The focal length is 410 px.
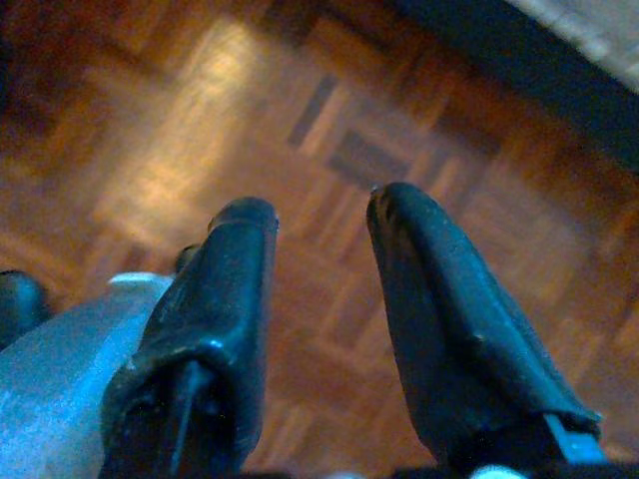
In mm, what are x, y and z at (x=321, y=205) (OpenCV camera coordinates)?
(9, -52, 671)

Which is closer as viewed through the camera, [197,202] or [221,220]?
[221,220]

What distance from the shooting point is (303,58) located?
62.9cm

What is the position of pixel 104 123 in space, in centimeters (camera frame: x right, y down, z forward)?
(-32.3, -17.3, 60.9)

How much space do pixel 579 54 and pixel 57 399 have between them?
0.648 metres

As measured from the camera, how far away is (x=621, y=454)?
850 millimetres

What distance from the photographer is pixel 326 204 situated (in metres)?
0.672

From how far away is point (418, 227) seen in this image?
2.85 inches

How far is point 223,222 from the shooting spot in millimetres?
76

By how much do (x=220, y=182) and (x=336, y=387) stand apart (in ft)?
1.357

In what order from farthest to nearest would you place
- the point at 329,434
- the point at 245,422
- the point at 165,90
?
the point at 329,434, the point at 165,90, the point at 245,422

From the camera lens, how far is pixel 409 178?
68.5cm

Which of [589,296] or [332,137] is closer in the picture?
[332,137]

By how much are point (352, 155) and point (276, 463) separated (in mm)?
570

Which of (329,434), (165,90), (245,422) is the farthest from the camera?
(329,434)

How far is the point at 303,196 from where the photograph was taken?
2.181 feet

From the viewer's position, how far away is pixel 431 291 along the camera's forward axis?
2.46 inches

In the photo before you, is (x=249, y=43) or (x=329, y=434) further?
(x=329, y=434)

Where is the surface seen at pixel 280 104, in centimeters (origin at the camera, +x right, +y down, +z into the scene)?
(-5.8, -21.0, 63.7)

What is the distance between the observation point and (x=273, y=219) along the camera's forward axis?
0.279 feet

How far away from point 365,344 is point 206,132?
1.477 feet

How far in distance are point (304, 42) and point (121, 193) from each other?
0.371 m

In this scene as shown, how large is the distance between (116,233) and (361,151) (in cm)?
41.6
